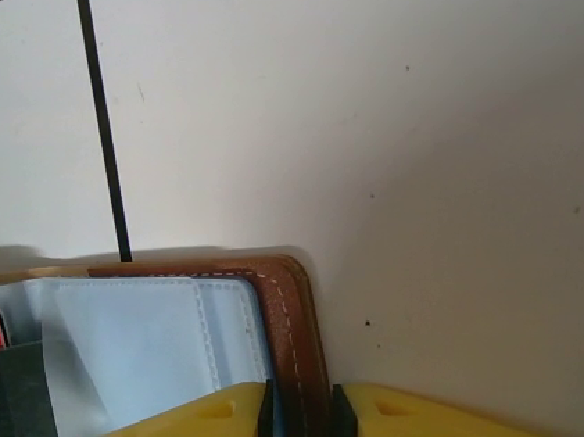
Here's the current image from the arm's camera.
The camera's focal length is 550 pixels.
[INFO] the spot at (229, 168) vs the spot at (548, 337) nearer: spot at (548, 337)
[INFO] the spot at (65, 156) z distance from camera (mm): 125
[INFO] the spot at (14, 319) observed depth (mm): 136
